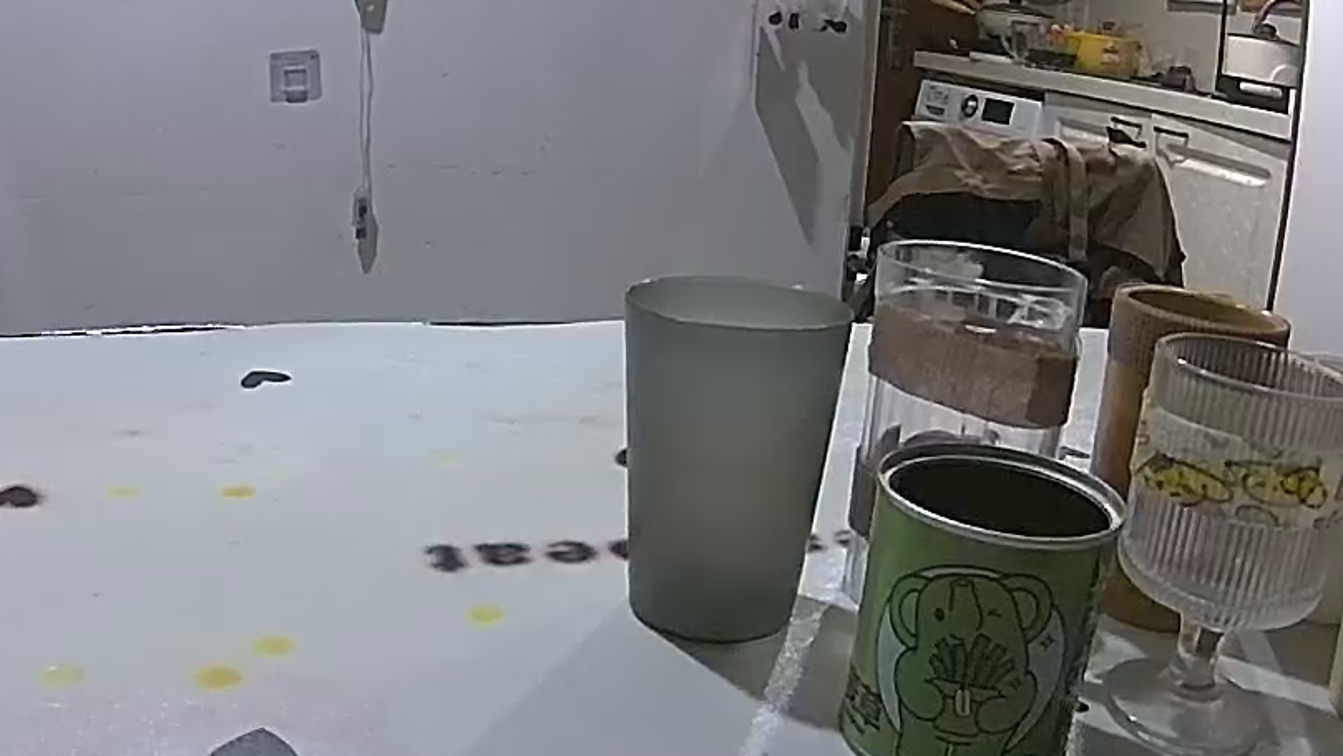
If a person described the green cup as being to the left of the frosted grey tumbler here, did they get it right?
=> no
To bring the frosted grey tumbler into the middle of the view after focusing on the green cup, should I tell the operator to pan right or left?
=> left
